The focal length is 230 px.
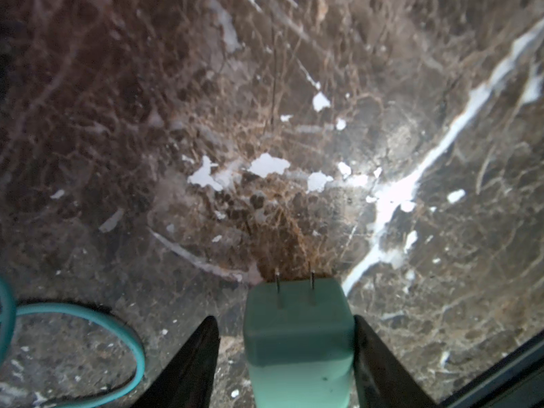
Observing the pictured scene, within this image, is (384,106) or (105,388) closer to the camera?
(384,106)

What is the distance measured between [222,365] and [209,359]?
0.130 ft

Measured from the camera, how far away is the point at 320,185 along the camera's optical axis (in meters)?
0.089

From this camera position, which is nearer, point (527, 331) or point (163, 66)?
point (163, 66)

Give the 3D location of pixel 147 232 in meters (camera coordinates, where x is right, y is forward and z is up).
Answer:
(-0.051, 0.096, -0.011)

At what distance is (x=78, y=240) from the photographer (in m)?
0.098

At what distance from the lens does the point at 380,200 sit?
3.55 inches

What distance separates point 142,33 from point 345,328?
11.6 cm

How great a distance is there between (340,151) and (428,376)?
4.98 inches

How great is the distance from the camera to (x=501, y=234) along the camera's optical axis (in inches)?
3.70

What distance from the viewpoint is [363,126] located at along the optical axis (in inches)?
3.20

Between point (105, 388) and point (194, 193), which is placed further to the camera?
point (105, 388)

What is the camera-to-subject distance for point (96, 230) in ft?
0.316

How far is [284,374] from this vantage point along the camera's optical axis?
8.7cm

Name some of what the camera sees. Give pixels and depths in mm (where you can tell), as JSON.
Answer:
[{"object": "mint charger plug", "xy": [297, 345], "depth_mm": 83}, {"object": "teal cable", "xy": [67, 311]}]

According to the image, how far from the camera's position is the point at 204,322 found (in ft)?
0.294

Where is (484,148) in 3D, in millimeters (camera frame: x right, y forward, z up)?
(81, 82, 20)

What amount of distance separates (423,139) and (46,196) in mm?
145
